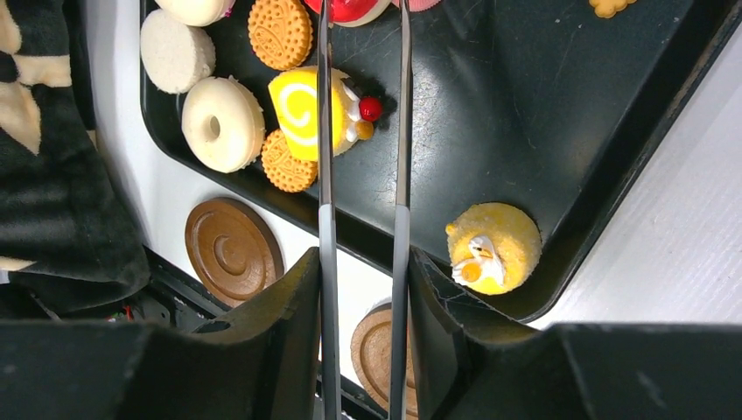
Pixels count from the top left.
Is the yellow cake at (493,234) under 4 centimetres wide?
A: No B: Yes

A

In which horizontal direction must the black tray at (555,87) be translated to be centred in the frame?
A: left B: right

A

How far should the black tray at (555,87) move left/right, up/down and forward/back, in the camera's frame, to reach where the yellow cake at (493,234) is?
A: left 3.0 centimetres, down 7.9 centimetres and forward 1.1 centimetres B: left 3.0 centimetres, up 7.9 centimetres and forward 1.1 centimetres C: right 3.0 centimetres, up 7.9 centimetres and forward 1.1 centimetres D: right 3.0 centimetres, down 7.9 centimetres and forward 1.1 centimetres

A

